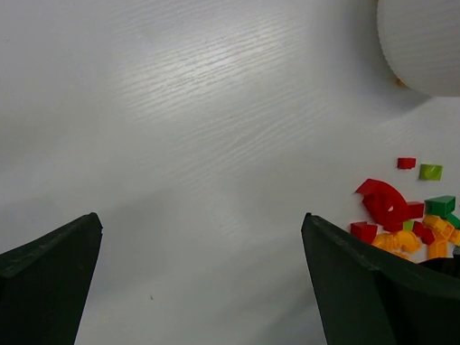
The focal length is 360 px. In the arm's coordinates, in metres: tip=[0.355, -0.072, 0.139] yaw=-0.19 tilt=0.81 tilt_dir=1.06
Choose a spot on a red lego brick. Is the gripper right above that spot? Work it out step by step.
Red lego brick: at (363, 230)
Where the gripper would land: (152, 184)
Offset right in the image ≈ 0.200 m
Offset up in the image ≈ -0.054 m
Image right, in the arm's axes = (cos(yaw), sin(yaw)) = (cos(-0.19), sin(-0.19)) = (0.982, -0.189)
Image up, in the arm's axes = (-sin(yaw), cos(yaw)) = (0.189, 0.982)
Move = offset right × image right + offset up × image up = 0.200 × (0.982, -0.189) + (-0.054) × (0.189, 0.982) = (0.186, -0.091) m
Target = tip + move = (0.355, -0.072) + (0.186, -0.091) = (0.541, -0.163) m
Distance to move = √(0.186² + (-0.091)²) = 0.207 m
Lined up (within 0.02 m)? 0.207 ≥ 0.02, so no
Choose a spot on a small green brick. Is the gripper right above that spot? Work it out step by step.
Small green brick: at (440, 206)
Where the gripper would land: (152, 184)
Offset right in the image ≈ 0.300 m
Offset up in the image ≈ -0.038 m
Image right, in the arm's axes = (cos(yaw), sin(yaw)) = (cos(-0.19), sin(-0.19)) = (0.982, -0.189)
Image up, in the arm's axes = (-sin(yaw), cos(yaw)) = (0.189, 0.982)
Move = offset right × image right + offset up × image up = 0.300 × (0.982, -0.189) + (-0.038) × (0.189, 0.982) = (0.287, -0.094) m
Target = tip + move = (0.355, -0.072) + (0.287, -0.094) = (0.642, -0.166) m
Distance to move = √(0.287² + (-0.094)²) = 0.302 m
Lined up (within 0.02 m)? 0.302 ≥ 0.02, so no
